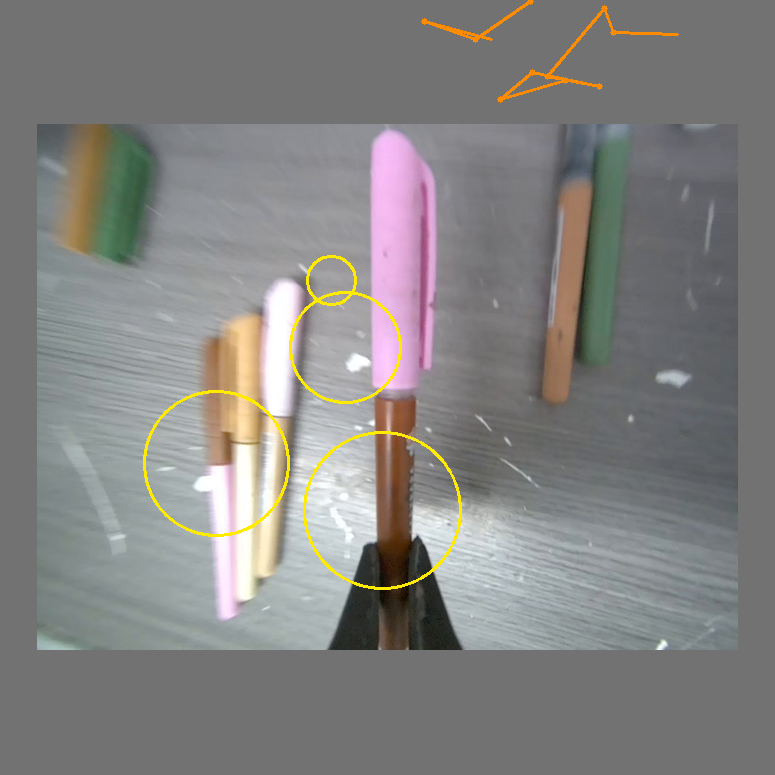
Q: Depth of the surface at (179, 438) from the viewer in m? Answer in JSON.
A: {"estimate_m": 0.163}
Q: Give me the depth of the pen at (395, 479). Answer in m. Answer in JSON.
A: {"estimate_m": 0.081}
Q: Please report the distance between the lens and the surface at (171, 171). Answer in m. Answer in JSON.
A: {"estimate_m": 0.152}
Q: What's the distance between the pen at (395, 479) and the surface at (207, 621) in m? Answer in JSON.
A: {"estimate_m": 0.171}
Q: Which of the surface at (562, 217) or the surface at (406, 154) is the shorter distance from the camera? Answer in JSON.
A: {"estimate": "surface at (406, 154)"}
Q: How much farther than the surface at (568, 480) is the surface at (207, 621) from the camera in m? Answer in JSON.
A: {"estimate_m": 0.039}
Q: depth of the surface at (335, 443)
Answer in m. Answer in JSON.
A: {"estimate_m": 0.148}
